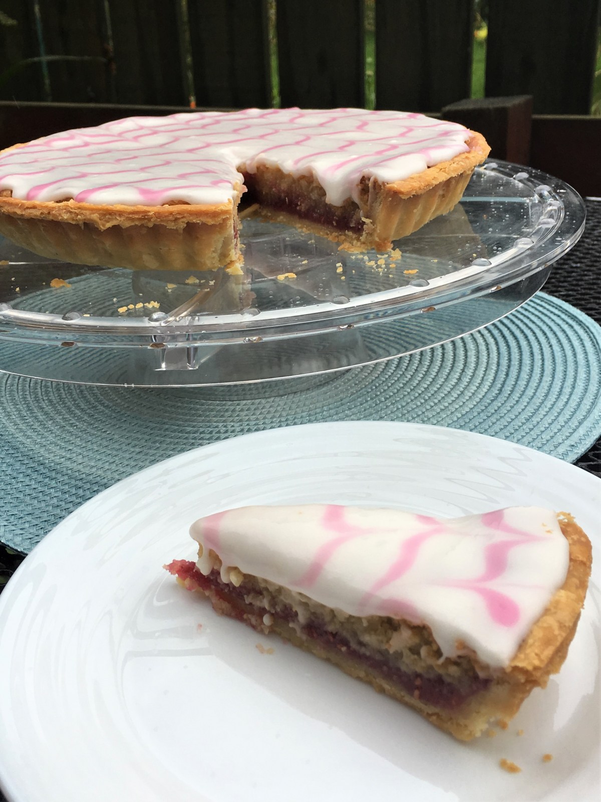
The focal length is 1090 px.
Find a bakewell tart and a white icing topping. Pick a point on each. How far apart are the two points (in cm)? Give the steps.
Bakewell tart: pixel (405, 597), depth ~ 28.6 cm
White icing topping: pixel (404, 565), depth ~ 29.4 cm
Gap across the image ~ 0.7 cm
Depth gap = 29.4 - 28.6 = 0.8 cm
Straight-line distance = sqrt(gap across the image**2 + depth gap**2) = sqrt(0.7**2 + 0.8**2) = 1.1 cm
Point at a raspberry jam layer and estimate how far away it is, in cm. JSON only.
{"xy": [336, 641], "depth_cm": 30.6}
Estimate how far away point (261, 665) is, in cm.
30.1
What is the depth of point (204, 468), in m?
0.359
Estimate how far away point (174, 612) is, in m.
0.315
